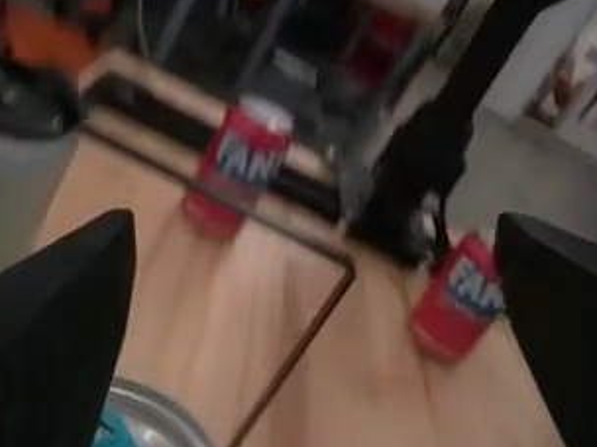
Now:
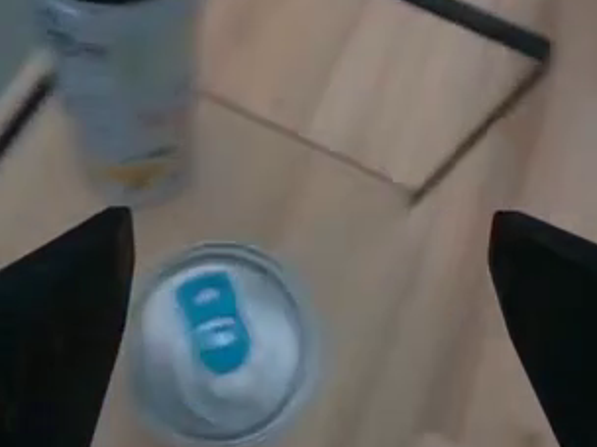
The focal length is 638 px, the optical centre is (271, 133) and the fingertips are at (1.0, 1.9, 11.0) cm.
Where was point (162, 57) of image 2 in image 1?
[16, 216]
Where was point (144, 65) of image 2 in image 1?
out of view
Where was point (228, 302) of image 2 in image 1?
[126, 444]
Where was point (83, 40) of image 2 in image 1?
out of view
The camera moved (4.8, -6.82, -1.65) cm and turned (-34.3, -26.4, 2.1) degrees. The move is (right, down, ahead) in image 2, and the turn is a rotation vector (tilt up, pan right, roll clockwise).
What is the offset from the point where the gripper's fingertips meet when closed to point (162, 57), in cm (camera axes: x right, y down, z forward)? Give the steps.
Match in image 1: (16, 216)
Lens distortion: small
Without the rotation = (16, 216) rotated by (34.3, 26.4, -2.1) degrees = (317, -185)
Shift in y = -185 - 57 = -242 px
Pixels from centre = -185 - 133 = -318 px
Depth = (focal length * move down - pixels from centre * move ahead) / shift = (638 * (-6.82) - (-318) * (-1.65)) / (-242) = (-4351.16 - 524.7) / (-242) = -4875.86 / (-242) = 20.1 cm
Right of the camera = (x - centre x) * depth / focal length = (162 - 271) * 20.1 / 638 = -3.4 cm
Down from the camera = (y - centre y) * depth / focal length = (57 - 133) * 20.1 / 638 = -2.4 cm
From the fingertips = (right, down, depth) - fingertips = (-3.4, -2.4, 20.1) - (1.0, 1.9, 11.0) = (-4.4, -4.3, 9.1) cm
If I closed now, would that point be between the fingertips? no
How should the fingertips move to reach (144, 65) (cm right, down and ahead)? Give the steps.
Match in image 1: out of view, so can't triangulate
Depth by eye ~ 20.4 cm
Right of the camera = (x - centre x) * depth / focal length = (144 - 271) * 20.4 / 638 = -4.1 cm
Down from the camera = (y - centre y) * depth / focal length = (65 - 133) * 20.4 / 638 = -2.2 cm
From the fingertips = (right, down, depth) - fingertips = (-4.1, -2.2, 20.4) - (1.0, 1.9, 11.0) = (-5.1, -4.1, 9.4) cm
If I closed now, would that point be between the fingertips? no
